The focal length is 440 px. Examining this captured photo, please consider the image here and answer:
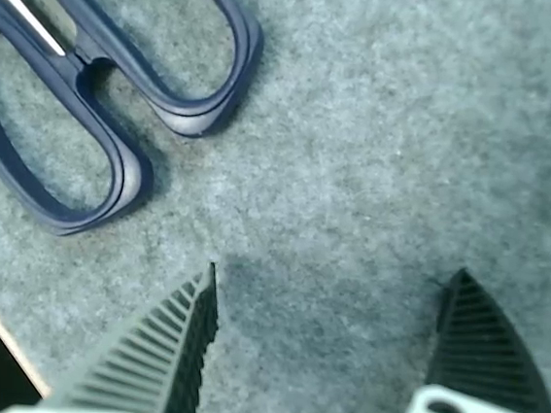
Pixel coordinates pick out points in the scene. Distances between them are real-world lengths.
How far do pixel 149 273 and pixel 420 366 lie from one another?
0.256 ft

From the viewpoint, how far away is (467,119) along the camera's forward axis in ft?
0.355

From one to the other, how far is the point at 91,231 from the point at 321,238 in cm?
6.5

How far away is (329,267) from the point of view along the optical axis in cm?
11.7

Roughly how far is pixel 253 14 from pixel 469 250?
0.080m

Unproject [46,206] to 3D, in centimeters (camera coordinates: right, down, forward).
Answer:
(-6.2, 0.0, 11.7)

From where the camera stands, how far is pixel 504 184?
0.359 ft

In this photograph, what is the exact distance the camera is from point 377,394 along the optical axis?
121 millimetres

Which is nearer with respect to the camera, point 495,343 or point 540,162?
point 495,343

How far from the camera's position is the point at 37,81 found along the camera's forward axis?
119 millimetres

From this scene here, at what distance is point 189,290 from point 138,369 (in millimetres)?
26

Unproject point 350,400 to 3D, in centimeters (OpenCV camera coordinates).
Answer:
(2.1, 5.4, 12.2)

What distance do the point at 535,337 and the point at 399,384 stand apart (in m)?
0.036

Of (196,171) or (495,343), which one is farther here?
(196,171)

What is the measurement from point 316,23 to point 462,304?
74 mm

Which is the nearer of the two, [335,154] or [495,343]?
[495,343]

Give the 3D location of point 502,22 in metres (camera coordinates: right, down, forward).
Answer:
(0.053, -0.043, 0.105)

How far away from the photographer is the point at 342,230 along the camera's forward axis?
0.115m

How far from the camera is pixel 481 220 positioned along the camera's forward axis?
0.111 metres

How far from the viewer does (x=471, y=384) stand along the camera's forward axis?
7.7 cm

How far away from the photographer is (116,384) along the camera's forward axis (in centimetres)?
8.2
